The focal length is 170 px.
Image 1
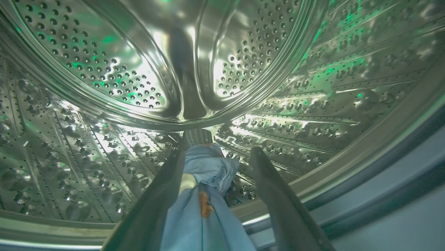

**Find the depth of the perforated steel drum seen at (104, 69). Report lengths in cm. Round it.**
31

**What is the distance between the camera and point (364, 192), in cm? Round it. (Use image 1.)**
10

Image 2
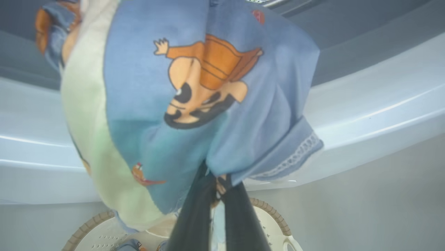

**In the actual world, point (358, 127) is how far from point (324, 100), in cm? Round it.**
4

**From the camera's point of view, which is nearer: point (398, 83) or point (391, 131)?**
point (398, 83)

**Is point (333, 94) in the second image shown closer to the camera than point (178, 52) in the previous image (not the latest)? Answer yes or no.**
yes

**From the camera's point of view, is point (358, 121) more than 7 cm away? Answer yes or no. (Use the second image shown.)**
yes

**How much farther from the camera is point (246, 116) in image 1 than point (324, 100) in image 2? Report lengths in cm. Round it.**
23

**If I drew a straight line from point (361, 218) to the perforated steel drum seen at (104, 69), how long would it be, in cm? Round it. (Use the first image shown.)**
41

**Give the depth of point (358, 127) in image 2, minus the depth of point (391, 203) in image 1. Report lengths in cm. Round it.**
6

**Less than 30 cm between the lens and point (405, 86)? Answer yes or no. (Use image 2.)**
yes

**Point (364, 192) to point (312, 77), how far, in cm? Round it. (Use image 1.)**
24

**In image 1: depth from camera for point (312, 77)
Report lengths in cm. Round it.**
29

